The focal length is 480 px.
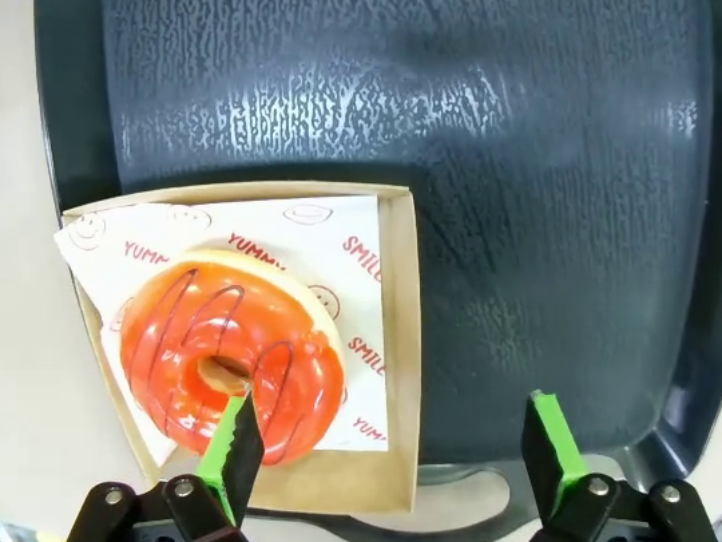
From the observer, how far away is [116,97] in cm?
17.3

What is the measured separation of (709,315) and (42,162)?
31.9 cm

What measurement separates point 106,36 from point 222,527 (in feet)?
0.60

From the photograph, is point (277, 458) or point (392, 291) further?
point (277, 458)

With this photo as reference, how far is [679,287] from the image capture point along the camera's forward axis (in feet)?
0.61

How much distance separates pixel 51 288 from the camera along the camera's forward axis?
0.717ft

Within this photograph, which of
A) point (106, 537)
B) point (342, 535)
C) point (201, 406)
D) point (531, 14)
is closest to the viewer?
point (106, 537)

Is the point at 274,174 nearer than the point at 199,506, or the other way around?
the point at 199,506

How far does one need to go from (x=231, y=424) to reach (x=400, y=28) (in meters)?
0.14

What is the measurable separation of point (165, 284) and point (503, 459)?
178 mm

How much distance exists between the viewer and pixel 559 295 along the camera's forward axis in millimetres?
191

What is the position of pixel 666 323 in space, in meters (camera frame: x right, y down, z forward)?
(0.141, 0.024, 0.192)

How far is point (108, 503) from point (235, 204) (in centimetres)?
10.2

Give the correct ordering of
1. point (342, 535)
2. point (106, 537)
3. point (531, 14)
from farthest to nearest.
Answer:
point (342, 535) → point (531, 14) → point (106, 537)

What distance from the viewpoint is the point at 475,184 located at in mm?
177

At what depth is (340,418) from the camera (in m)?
0.19

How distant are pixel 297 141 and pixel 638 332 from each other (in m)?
0.17

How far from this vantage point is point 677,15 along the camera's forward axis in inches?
5.69

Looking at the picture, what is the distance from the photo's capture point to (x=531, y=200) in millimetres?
178

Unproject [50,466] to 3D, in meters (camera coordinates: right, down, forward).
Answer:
(-0.221, 0.137, 0.274)

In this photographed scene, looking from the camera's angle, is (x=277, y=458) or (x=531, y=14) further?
(x=277, y=458)

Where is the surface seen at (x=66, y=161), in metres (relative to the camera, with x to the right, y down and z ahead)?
(-0.117, -0.043, 0.165)

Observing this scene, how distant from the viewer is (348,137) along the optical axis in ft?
0.57
